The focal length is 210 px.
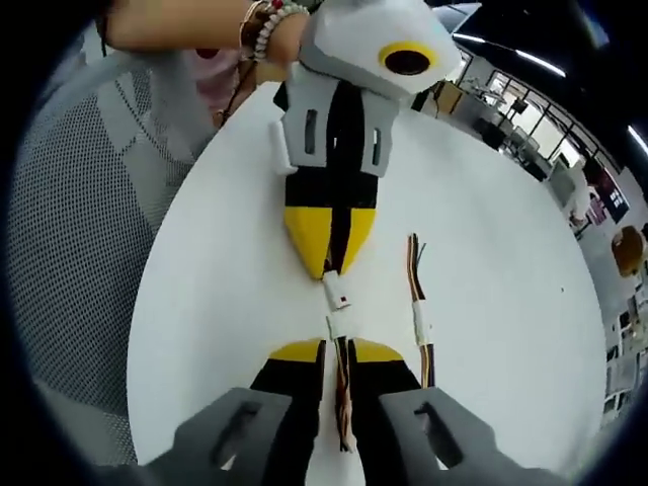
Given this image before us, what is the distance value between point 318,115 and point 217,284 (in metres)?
0.125

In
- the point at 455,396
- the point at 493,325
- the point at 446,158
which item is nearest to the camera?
the point at 455,396

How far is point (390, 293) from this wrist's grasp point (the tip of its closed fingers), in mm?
48

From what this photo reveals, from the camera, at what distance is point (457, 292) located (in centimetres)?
16.7

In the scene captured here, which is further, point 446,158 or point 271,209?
point 446,158

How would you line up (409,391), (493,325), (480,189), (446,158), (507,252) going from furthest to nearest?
(446,158) → (480,189) → (507,252) → (493,325) → (409,391)

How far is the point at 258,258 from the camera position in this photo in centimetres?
15.0

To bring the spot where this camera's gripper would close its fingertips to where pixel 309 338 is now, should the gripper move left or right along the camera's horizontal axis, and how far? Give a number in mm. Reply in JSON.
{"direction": "left", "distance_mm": 25}

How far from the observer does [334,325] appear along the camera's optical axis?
0.441ft

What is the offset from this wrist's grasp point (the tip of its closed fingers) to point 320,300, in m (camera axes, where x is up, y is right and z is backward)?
(0.019, -0.018, -0.015)

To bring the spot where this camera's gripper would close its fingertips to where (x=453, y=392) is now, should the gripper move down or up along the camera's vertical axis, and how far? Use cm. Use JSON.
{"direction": "down", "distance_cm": 5.5}

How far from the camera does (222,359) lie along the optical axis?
107 millimetres

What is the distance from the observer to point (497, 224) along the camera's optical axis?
0.813 ft

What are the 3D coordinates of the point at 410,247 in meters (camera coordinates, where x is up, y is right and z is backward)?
(0.000, 0.071, -0.182)

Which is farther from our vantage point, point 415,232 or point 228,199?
point 415,232

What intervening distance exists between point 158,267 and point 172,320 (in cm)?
4.6

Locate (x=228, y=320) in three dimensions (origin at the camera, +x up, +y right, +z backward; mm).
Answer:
(-47, -66, -122)

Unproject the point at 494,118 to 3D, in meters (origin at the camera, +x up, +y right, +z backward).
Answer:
(2.654, 3.387, -2.843)

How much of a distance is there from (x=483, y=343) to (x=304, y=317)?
0.524ft

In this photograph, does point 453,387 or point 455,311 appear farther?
point 455,311

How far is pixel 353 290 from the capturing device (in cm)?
15.1

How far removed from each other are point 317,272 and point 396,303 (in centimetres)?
6.4

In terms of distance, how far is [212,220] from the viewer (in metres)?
0.160

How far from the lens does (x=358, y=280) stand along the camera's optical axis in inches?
6.12

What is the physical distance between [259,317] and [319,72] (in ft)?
0.496

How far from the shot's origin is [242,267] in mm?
143

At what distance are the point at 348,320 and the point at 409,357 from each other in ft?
0.172
